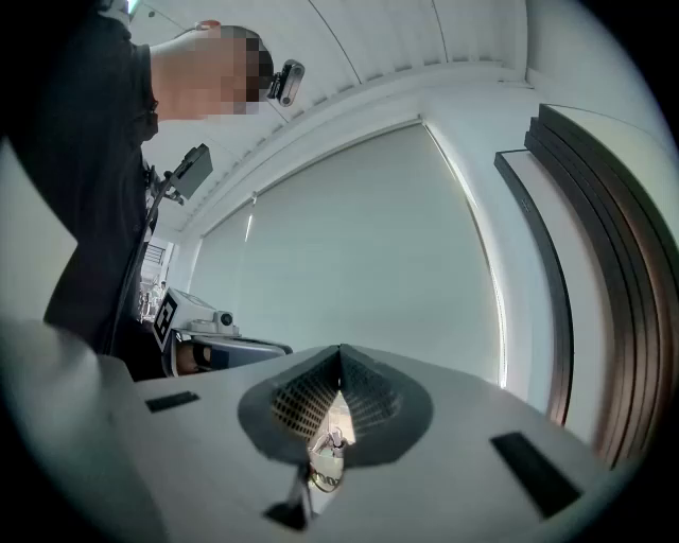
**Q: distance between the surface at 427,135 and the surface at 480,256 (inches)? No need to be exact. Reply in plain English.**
The real-world distance between the surface at 427,135 and the surface at 480,256 is approximately 35 in.

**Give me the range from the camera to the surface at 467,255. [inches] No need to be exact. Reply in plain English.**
The surface at 467,255 has a depth from the camera of 24 in.

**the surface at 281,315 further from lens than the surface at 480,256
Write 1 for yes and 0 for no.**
1

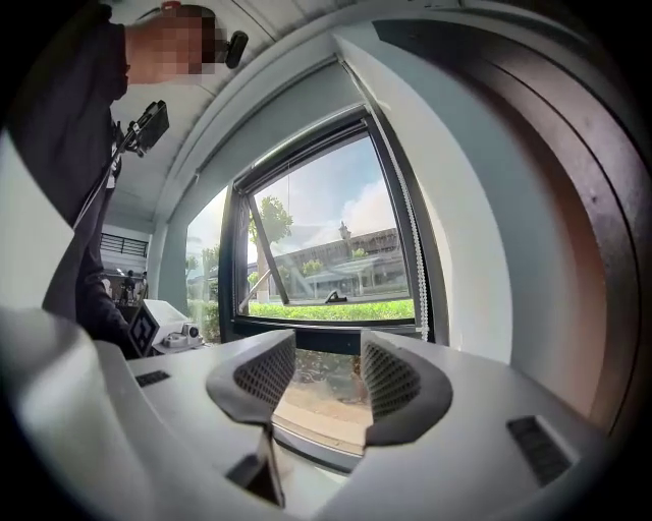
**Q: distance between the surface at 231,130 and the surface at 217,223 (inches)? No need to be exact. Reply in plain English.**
The real-world distance between the surface at 231,130 and the surface at 217,223 is approximately 36 in.

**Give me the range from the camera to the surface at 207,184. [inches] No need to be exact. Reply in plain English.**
The surface at 207,184 has a depth from the camera of 44 in.

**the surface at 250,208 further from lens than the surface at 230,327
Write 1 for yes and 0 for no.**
1

